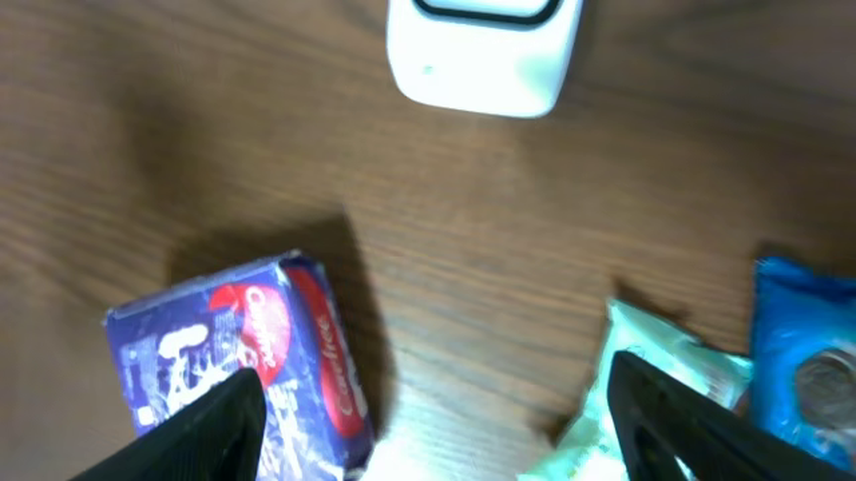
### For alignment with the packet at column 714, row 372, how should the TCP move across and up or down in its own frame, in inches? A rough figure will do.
right 6, down 3

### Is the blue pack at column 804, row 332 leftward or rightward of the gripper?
right

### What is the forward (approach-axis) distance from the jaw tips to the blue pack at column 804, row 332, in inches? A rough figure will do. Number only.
4

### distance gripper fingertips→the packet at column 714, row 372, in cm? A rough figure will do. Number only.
20

